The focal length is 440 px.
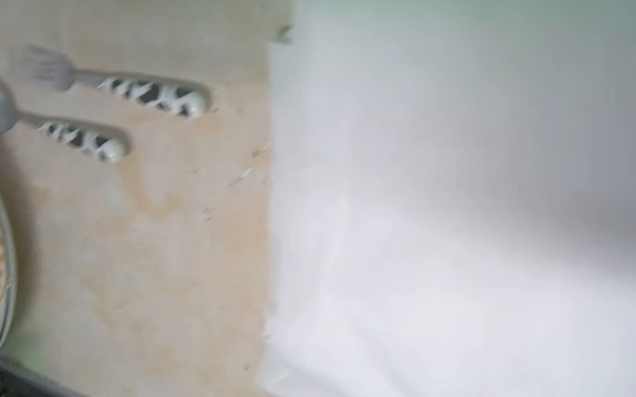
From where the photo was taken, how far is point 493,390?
0.171 meters

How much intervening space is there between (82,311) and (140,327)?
6.1cm

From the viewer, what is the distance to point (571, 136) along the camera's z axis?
143 mm

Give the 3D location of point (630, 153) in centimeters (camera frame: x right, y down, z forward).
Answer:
(10.6, -1.4, 13.5)

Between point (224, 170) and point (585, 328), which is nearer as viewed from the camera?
point (585, 328)

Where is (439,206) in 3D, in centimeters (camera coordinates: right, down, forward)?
(5.0, 0.3, 17.1)

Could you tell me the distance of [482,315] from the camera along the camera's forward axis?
168 mm

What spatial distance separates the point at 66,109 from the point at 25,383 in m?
0.219

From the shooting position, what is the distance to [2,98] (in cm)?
37.9

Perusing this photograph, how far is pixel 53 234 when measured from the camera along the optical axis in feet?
1.237

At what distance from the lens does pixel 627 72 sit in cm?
13.4

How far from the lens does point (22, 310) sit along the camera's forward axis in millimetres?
410

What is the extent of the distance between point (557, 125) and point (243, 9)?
0.617 ft

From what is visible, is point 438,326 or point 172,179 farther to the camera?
point 172,179

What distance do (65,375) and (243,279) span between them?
0.678 feet

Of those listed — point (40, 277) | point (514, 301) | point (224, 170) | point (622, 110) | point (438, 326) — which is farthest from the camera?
point (40, 277)

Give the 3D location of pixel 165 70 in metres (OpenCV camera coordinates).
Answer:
(-0.093, -0.076, 0.298)

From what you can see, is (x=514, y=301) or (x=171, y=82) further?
(x=171, y=82)

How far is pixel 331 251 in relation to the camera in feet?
0.676

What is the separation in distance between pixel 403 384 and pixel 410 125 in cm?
11.1

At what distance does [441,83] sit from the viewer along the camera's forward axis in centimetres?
16.5

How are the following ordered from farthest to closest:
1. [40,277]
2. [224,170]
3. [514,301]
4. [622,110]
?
1. [40,277]
2. [224,170]
3. [514,301]
4. [622,110]

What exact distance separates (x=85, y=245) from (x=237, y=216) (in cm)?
14.6
